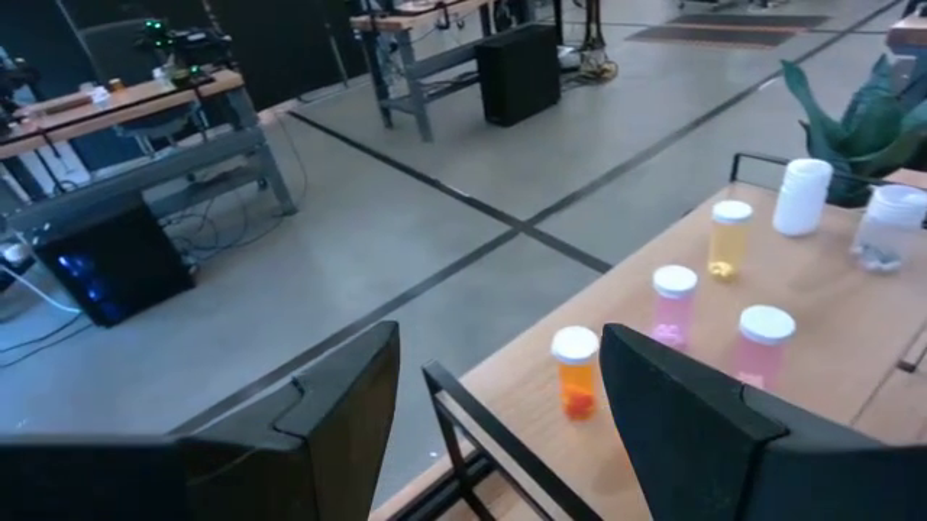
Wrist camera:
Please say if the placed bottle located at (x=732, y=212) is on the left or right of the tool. Right, that's it.
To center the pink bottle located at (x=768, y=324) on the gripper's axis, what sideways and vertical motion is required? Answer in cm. Move 16.2 cm right and 6.8 cm down.
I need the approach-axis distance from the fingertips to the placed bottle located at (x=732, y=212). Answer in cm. 25.5 cm ahead.
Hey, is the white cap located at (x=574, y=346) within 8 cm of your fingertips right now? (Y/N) N
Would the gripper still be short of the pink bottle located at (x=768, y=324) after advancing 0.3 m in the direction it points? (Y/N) N
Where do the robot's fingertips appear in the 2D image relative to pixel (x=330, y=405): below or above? In the 2D image, the robot's fingertips are above pixel (x=330, y=405).
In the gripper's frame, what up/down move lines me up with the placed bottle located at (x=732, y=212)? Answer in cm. The gripper should go 2.9 cm down.
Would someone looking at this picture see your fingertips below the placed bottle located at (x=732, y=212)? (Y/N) Y.
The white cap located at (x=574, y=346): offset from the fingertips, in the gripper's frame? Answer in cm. Move the gripper 5.3 cm right, 8.5 cm down and 14.8 cm forward.
